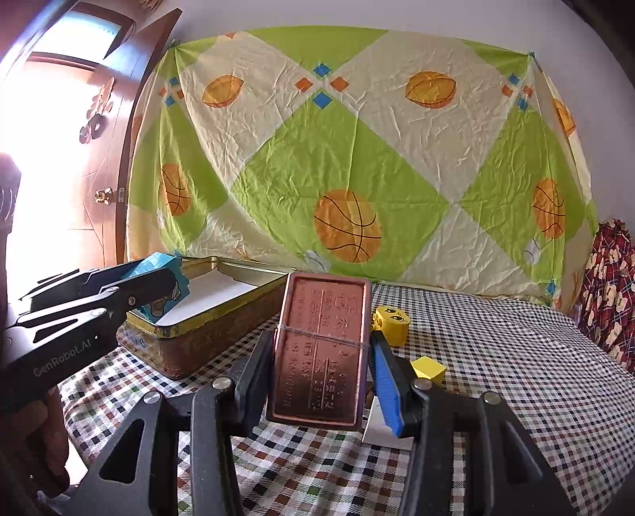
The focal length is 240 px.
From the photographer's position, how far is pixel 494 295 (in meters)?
0.483

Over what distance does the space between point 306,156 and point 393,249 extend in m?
0.284

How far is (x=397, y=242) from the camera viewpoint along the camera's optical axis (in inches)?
20.11

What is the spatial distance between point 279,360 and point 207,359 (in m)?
0.150

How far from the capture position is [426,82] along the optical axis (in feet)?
1.368

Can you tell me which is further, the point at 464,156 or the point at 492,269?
the point at 492,269

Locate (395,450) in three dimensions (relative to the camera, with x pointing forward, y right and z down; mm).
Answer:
(128, 51, 120)

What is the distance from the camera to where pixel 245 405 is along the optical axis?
0.069 metres

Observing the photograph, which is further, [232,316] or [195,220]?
[195,220]

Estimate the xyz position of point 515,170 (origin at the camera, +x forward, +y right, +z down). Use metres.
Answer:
(0.411, 0.476, -0.251)

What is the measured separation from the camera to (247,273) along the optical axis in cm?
45.7

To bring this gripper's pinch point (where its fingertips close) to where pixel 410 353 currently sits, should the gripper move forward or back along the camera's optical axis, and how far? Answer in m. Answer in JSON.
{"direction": "forward", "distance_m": 0.133}

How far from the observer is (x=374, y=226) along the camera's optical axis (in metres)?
0.513

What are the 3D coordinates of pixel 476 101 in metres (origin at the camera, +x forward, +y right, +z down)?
(0.399, 0.387, -0.427)

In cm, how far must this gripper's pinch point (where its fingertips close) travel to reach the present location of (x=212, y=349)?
14.3

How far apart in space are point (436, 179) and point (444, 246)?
0.497 ft

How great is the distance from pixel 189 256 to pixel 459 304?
0.698 metres

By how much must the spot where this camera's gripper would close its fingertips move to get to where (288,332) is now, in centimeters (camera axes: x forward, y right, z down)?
(-2.3, -1.5, -1.0)

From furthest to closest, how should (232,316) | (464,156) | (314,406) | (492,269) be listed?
(492,269)
(464,156)
(232,316)
(314,406)

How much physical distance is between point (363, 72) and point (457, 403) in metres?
0.658

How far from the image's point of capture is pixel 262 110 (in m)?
0.503

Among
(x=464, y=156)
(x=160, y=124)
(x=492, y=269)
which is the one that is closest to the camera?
(x=464, y=156)

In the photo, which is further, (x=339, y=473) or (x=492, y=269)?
(x=492, y=269)

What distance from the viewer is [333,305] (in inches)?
4.40

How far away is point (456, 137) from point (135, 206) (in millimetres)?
945

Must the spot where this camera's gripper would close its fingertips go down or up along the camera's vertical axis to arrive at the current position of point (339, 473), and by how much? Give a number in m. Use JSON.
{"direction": "down", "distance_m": 0.084}

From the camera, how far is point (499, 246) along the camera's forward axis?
0.458 meters
